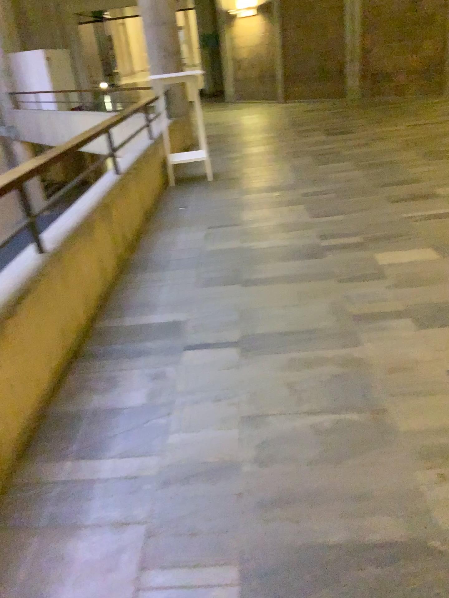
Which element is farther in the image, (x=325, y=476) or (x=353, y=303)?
(x=353, y=303)

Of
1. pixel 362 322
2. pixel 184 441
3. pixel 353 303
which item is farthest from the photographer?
pixel 353 303

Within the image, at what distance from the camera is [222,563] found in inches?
59.3

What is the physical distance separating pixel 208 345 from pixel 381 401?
0.94 metres

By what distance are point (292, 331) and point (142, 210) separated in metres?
2.37

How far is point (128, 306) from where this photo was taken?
313 centimetres

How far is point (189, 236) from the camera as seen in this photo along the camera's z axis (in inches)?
166

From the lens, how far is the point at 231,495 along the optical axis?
1.73 meters

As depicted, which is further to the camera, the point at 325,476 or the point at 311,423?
the point at 311,423

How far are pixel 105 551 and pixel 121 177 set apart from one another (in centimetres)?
309

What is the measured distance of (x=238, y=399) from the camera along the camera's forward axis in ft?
7.23

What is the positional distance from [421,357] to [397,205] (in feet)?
7.79

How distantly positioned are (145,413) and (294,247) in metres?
1.96

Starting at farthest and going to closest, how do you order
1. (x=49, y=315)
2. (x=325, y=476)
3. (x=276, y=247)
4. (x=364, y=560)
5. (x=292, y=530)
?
1. (x=276, y=247)
2. (x=49, y=315)
3. (x=325, y=476)
4. (x=292, y=530)
5. (x=364, y=560)

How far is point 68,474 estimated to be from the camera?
1.90 m

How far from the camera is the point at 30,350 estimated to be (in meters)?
2.25

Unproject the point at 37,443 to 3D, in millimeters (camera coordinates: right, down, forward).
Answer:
(-773, 630, 2066)

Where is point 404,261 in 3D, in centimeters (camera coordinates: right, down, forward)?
(119, -20, 326)

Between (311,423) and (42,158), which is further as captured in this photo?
(42,158)

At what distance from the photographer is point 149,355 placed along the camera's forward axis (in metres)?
2.61

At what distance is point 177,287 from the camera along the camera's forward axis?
3.31 metres

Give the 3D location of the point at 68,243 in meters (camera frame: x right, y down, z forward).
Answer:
(-0.88, -0.28, 2.80)

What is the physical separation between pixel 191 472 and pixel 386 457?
27.9 inches
